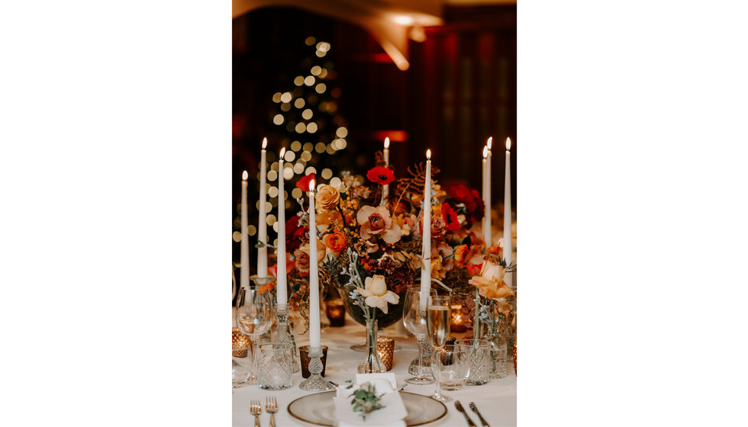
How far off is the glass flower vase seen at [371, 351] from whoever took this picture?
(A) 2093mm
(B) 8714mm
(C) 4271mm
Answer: A
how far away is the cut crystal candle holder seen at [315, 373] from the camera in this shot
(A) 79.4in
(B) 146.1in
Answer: A
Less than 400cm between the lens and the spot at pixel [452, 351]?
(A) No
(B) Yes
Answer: B
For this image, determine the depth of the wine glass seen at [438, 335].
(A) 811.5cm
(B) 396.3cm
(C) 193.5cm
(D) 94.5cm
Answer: C
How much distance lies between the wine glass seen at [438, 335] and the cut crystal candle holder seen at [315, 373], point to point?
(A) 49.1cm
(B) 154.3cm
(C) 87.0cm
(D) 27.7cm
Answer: D
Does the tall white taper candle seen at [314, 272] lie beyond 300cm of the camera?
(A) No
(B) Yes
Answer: A
